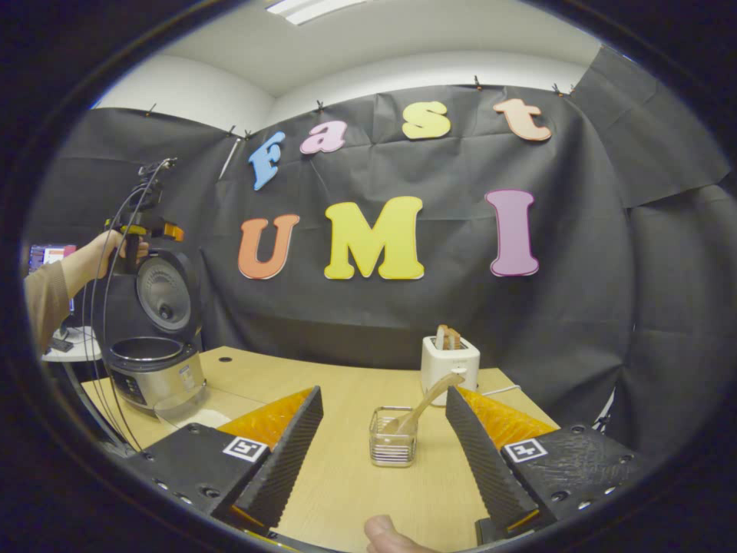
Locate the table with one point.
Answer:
(355, 491)

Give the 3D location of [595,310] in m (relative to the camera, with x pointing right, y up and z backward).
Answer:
(0.718, -0.099, -0.551)

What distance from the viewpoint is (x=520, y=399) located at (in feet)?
1.575

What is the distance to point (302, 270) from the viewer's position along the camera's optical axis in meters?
0.939

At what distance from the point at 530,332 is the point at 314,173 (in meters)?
1.083

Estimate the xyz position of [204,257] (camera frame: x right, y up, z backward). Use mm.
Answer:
(-880, 138, -1146)

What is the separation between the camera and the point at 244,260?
1049 mm

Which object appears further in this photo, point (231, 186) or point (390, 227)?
point (231, 186)

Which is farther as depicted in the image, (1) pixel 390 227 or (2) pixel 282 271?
(2) pixel 282 271

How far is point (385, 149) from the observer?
0.895 metres

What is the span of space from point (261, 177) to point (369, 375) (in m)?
1.147

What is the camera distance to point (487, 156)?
2.417 feet

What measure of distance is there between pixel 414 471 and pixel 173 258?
668mm

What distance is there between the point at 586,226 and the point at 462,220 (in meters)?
0.448

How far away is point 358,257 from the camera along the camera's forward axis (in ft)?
2.842

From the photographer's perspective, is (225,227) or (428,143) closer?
(428,143)

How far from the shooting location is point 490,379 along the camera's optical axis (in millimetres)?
637

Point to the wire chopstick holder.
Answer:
(392, 448)

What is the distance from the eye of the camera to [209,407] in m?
0.444
